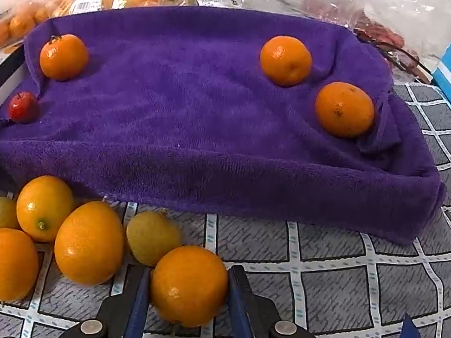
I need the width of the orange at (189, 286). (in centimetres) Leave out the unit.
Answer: 2.9
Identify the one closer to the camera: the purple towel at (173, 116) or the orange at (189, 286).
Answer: orange
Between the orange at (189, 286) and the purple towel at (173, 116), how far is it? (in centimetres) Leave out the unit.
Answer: 12.0
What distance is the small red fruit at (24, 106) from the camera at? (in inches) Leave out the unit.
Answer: 7.1
